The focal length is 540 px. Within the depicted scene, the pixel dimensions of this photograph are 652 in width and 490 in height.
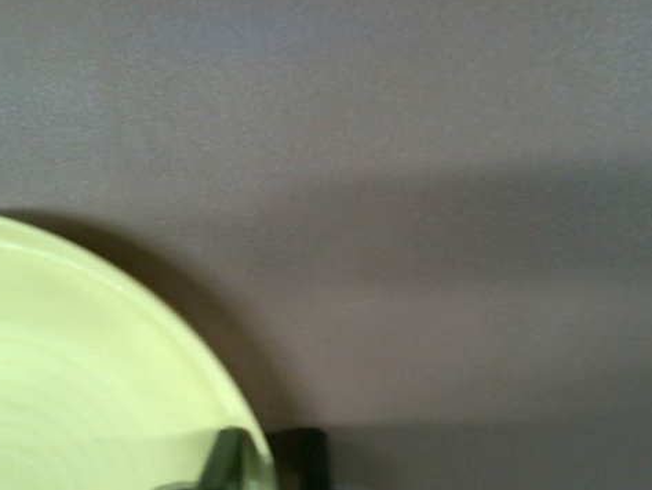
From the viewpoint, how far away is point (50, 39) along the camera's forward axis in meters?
0.145

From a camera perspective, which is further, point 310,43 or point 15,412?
point 15,412

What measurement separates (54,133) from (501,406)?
14.7 cm

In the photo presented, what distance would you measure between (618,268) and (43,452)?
178mm

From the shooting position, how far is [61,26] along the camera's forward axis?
0.144m

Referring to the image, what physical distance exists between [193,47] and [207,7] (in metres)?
0.011

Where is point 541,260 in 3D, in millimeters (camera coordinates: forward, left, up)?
(143, -57, -4)

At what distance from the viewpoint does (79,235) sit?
153 mm

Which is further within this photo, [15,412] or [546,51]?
[15,412]

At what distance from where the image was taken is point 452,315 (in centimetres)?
14.7

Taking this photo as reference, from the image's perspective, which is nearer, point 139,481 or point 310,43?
point 310,43

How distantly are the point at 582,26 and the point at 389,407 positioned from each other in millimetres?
112

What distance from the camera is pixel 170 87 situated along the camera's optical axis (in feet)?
0.473

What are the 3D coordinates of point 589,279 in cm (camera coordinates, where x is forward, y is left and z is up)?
(14.3, -7.0, -0.9)

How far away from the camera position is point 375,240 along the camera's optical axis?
0.146 metres

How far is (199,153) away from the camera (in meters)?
0.146

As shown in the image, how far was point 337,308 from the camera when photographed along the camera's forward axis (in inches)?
5.88

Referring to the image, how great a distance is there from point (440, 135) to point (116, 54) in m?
0.089

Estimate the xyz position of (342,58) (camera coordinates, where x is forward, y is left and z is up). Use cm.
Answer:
(14.0, -0.4, 4.8)

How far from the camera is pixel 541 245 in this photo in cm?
14.3
